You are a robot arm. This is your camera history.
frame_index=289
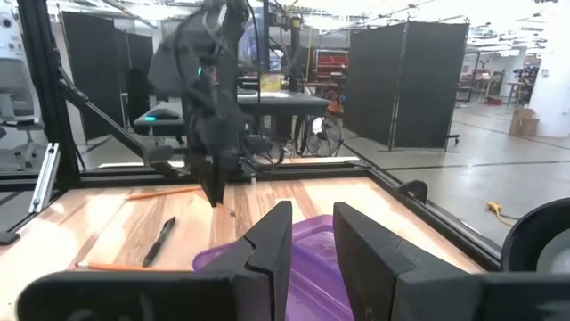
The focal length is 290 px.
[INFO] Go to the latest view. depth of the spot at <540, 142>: 463.5 cm
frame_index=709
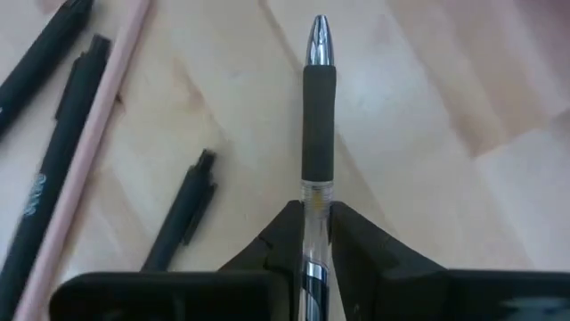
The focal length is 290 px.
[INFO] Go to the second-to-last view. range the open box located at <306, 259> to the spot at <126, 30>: 421.2 cm
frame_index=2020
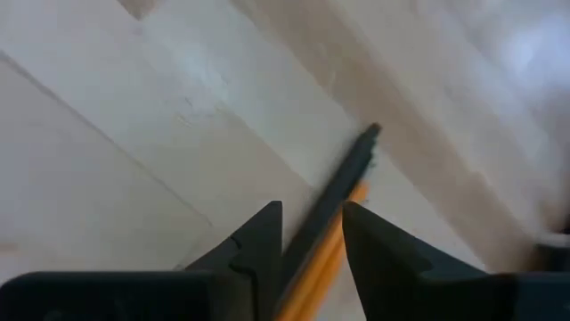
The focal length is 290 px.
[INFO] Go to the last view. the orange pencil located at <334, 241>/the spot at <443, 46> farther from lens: the spot at <443, 46>
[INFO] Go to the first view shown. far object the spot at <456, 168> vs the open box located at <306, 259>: the spot at <456, 168>
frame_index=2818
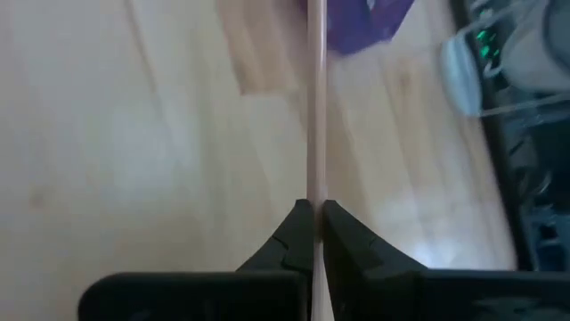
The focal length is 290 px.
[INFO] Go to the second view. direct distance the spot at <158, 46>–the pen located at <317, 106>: 7.8 cm
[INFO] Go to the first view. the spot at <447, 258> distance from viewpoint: 45.0 cm
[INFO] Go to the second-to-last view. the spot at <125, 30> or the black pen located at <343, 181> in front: the spot at <125, 30>
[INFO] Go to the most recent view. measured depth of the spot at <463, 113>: 37.3 cm
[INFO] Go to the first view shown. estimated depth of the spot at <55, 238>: 46.4 cm
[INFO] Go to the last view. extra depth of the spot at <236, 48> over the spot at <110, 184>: 4.9 cm
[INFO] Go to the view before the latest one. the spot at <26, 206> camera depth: 10.5 cm
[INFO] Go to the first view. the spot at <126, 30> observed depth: 360.9 cm
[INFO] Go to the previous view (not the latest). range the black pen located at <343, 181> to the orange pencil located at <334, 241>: 3.0 cm
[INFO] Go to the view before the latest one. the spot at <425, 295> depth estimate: 5.4 cm
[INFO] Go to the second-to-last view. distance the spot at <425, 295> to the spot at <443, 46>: 18.2 cm
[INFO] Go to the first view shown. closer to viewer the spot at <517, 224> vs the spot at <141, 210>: the spot at <517, 224>
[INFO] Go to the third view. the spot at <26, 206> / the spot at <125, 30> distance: 7.8 cm
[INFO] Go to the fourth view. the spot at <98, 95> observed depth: 11.2 cm
